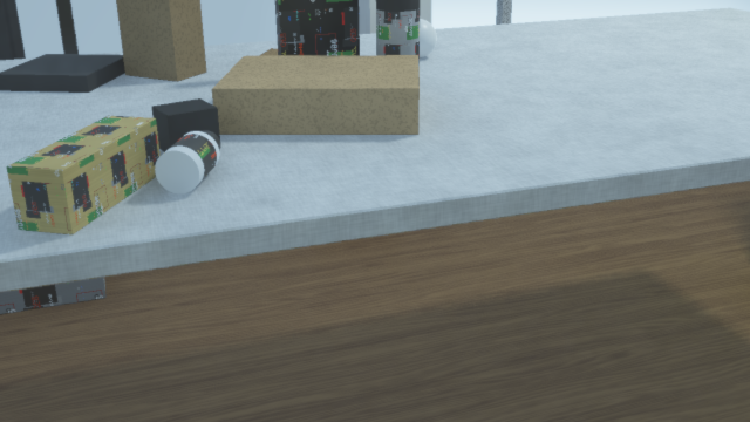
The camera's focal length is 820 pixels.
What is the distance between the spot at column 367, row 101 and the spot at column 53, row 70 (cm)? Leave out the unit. 55.2
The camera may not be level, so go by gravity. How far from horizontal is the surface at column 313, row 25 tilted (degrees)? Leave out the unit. 90
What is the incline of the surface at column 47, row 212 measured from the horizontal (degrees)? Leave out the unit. 90
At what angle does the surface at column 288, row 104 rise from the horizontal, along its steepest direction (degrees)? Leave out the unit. 90
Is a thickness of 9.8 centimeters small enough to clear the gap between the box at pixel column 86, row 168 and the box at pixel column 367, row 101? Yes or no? yes
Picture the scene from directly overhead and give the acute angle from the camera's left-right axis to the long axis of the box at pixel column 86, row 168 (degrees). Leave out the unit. 76
